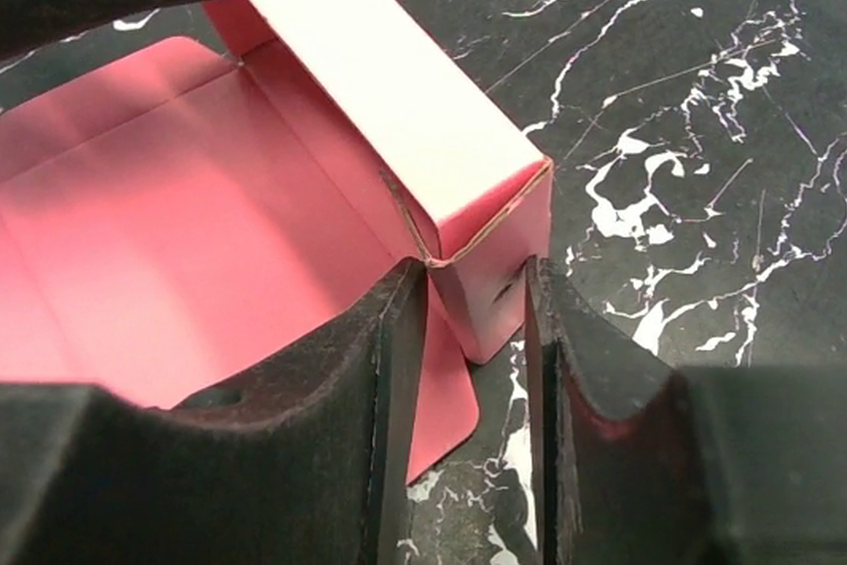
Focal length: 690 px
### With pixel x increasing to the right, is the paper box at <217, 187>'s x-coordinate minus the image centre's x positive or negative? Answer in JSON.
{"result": "negative"}

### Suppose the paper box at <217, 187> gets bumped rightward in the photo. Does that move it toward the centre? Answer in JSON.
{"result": "yes"}

